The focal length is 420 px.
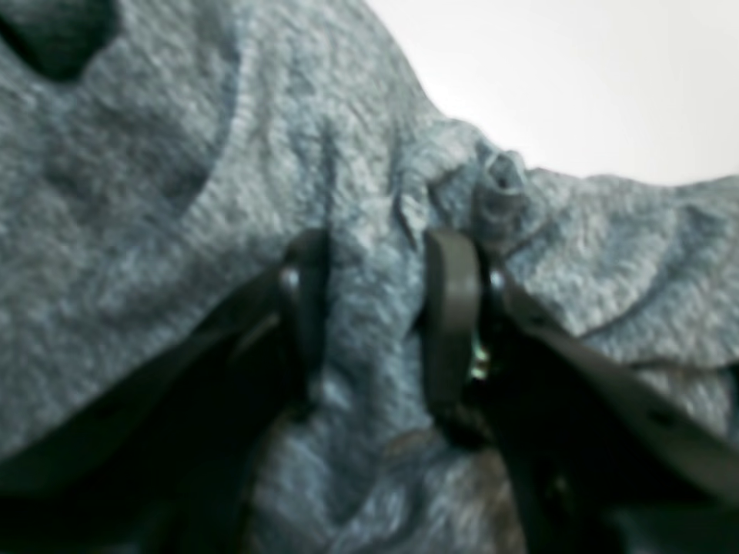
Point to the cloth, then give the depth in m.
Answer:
(112, 231), 0.120 m

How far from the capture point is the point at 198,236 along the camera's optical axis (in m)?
0.11

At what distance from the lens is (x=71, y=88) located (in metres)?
0.12

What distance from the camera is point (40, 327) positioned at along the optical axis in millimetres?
109

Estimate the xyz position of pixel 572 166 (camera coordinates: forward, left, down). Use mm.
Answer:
(148, -73, -40)

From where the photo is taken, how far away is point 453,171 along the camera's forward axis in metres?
0.12

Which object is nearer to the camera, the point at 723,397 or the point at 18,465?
the point at 18,465

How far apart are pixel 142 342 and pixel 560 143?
0.494ft

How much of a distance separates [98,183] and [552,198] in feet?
0.43

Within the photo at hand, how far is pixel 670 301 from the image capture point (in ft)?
0.38

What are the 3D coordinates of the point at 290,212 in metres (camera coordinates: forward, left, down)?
(0.120, 0.022, -0.018)

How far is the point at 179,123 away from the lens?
0.12 metres

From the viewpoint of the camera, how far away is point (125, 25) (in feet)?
0.39

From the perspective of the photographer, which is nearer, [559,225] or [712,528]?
[712,528]

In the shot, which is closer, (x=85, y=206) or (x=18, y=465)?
(x=18, y=465)

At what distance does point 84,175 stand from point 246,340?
0.262 feet

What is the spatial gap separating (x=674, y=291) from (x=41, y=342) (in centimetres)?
17.3

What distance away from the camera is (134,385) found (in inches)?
2.58
